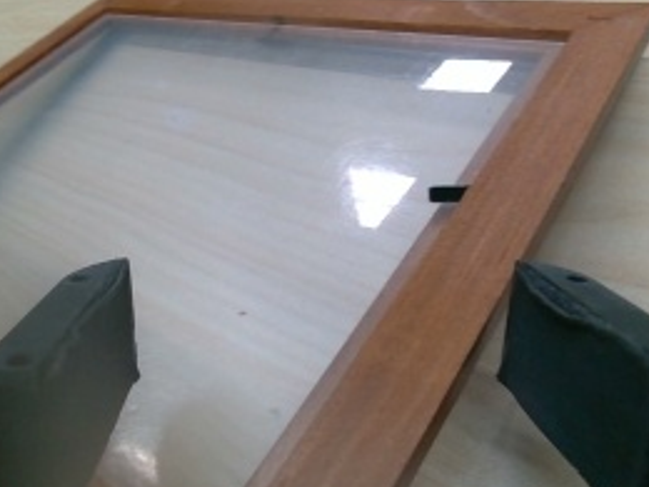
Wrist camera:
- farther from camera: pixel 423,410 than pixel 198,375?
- No
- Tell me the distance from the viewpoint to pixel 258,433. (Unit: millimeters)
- 139 mm
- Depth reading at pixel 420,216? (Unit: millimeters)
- 163 mm
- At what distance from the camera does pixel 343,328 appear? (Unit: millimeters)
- 150 mm
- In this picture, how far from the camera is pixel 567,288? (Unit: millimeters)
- 83 mm
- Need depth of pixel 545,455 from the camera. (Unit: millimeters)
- 119 mm
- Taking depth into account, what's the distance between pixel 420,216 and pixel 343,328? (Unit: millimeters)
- 41 mm
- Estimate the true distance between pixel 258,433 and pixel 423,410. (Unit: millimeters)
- 67 mm
